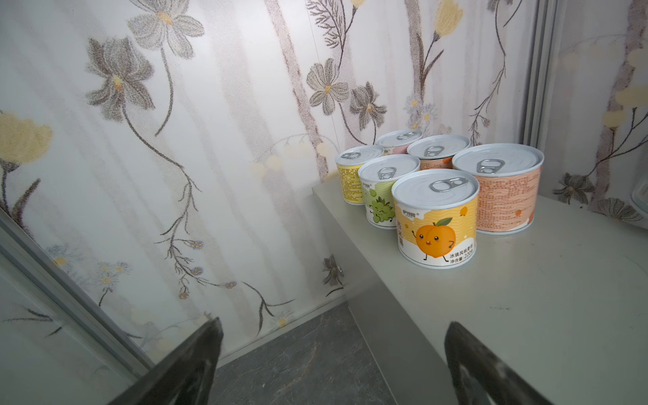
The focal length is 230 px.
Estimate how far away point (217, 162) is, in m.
0.462
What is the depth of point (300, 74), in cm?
46.5
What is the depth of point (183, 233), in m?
0.482
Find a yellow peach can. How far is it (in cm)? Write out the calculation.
Location: (435, 194)
Edges: (435, 169), (435, 268)
Apparent size = 268 − 169 = 99 px
Physical size ≈ 9.5 cm
Distance = focal length × physical size / apparent size = 230 × 9.5 / 99 = 22.1 cm
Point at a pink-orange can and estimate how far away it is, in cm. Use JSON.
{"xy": [505, 166], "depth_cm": 21.5}
